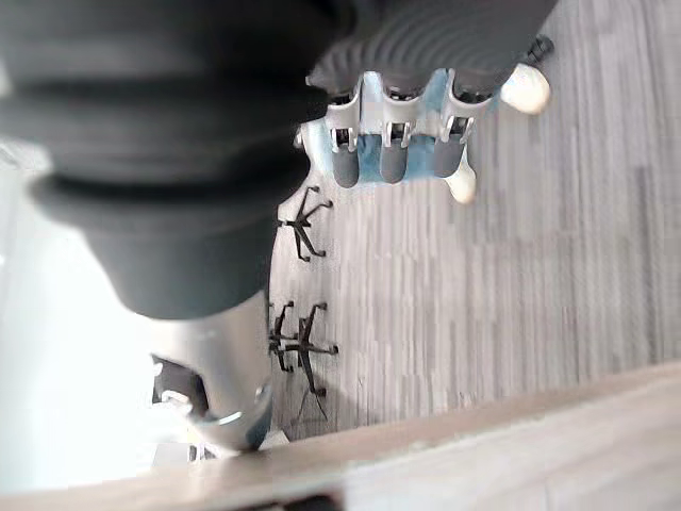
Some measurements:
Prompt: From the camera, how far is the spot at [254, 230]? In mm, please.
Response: 72 mm

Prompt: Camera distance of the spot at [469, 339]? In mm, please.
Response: 1139 mm

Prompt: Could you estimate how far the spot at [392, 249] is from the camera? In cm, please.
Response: 150.8 cm

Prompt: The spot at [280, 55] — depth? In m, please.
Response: 0.054 m

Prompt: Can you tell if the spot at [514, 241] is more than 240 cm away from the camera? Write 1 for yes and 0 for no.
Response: 0

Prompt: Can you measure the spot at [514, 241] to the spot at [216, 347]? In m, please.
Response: 1.103 m

